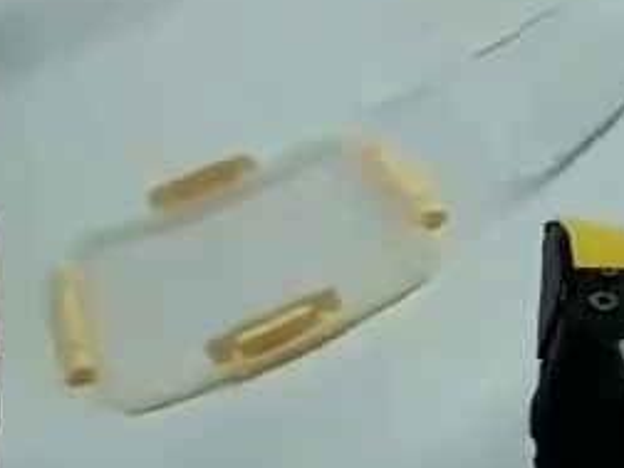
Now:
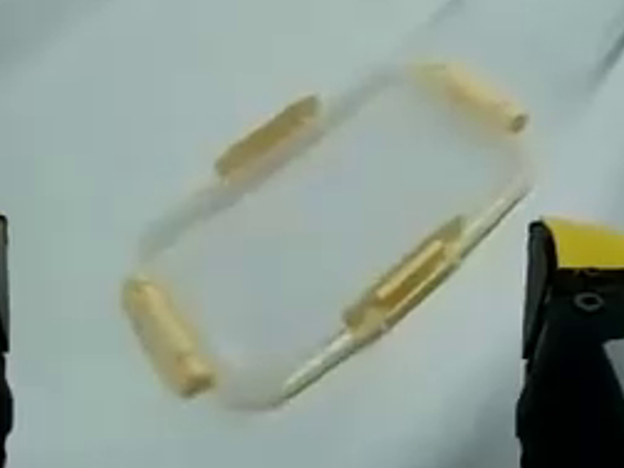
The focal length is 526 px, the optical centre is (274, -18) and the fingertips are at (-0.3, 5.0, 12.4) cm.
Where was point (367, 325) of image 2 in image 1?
[234, 364]
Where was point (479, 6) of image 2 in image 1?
[439, 99]
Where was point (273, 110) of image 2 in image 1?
[211, 159]
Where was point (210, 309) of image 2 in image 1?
[112, 315]
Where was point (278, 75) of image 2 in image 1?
[235, 130]
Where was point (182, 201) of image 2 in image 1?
[117, 221]
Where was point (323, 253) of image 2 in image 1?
[220, 294]
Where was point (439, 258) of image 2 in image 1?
[309, 323]
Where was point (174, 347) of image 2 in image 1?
[71, 339]
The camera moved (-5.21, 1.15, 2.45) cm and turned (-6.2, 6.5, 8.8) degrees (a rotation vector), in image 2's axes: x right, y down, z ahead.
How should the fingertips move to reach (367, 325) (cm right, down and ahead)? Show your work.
Same point in image 1: (234, 364)
Lens distortion: too large to triangulate
Depth ≈ 16.8 cm
Right of the camera ≈ 3.6 cm
Down from the camera ≈ 13.2 cm
From the fingertips = (right, down, depth) − fingertips = (3.6, 13.2, 16.8) − (-0.3, 5.0, 12.4) = (3.9, 8.2, 4.4) cm
Would the fingertips close on that exact spot? no
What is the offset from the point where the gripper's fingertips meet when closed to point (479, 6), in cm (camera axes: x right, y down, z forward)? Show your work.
Same point in image 1: (439, 99)
Lens distortion: small
Corrected for the turn = (439, 99) rotated by (6.2, -6.5, -8.8) degrees = (384, 17)
Disparity in x = 384 − 479 = -95 px
Pixels from centre = 384 − 274 = 110 px
Depth = (focal length × move right − pixels from centre × move ahead) / disparity = (526 × (-5.21) − 110 × 2.45) / (-95) = (-2740.46 − 269.5) / (-95) = -3009.96 / (-95) = 31.7 cm
Right of the camera ≈ 13.1 cm
Down from the camera ≈ 1.5 cm
From the fingertips = (right, down, depth) − fingertips = (13.1, 1.5, 31.7) − (-0.3, 5.0, 12.4) = (13.4, -3.5, 19.3) cm
Would the fingertips close on that exact spot? no
